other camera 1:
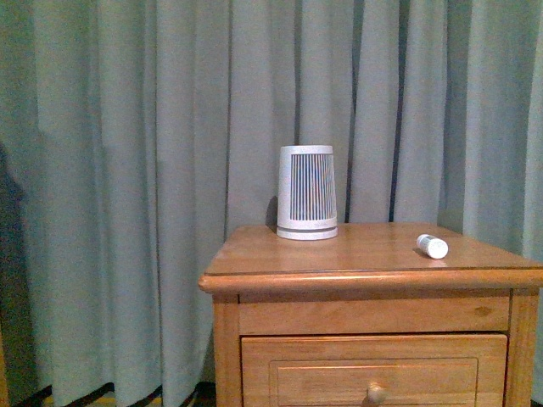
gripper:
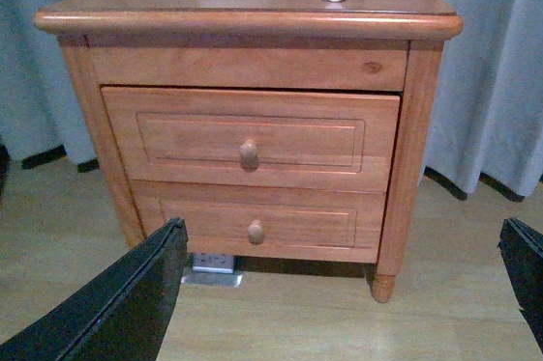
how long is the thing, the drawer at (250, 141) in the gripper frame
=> 38.0 centimeters
